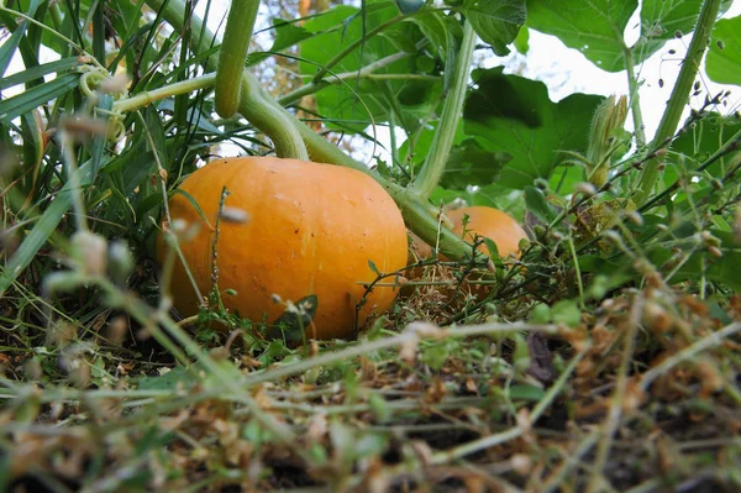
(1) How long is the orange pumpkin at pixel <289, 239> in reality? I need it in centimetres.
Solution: Approximately 23.4 centimetres.
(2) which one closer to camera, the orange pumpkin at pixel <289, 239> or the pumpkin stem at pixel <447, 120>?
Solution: The orange pumpkin.
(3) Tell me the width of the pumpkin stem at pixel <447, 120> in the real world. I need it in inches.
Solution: Approximately 0.8 inches.
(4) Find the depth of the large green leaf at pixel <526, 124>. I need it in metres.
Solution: Approximately 1.198 metres.
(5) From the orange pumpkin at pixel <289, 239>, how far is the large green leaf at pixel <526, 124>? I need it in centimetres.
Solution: Approximately 46.9 centimetres.
